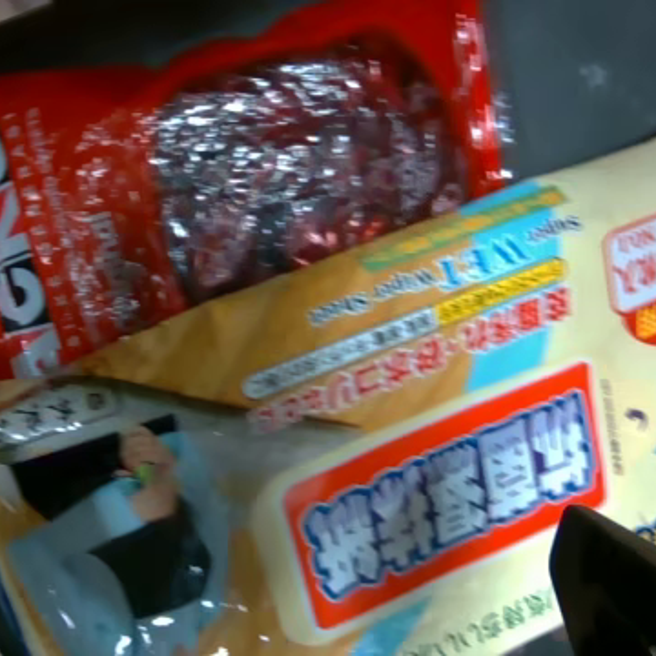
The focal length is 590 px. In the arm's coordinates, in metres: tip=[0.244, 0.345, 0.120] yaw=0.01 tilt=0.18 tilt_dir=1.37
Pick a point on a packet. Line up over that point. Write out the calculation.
Packet: pixel (299, 474)
Going straight down, the gripper lands at: (248, 449)
Offset right in the picture ≈ 0.011 m
Offset up in the picture ≈ -0.007 m
Picture right, in the arm's axes = (cos(yaw), sin(yaw)) = (cos(0.01), sin(0.01)) = (1.000, 0.010)
Picture up, in the arm's axes = (-sin(yaw), cos(yaw)) = (-0.010, 1.000)
Move = offset right · picture right + offset up · picture up = 0.011 · (1.000, 0.010) + (-0.007) · (-0.010, 1.000) = (0.011, -0.007) m
Goal = tip + move = (0.244, 0.345) + (0.011, -0.007) = (0.255, 0.338) m
Distance to move = √(0.011² + (-0.007)²) = 0.013 m
Already lined up (within 0.02 m)? 0.013 < 0.02, so yes
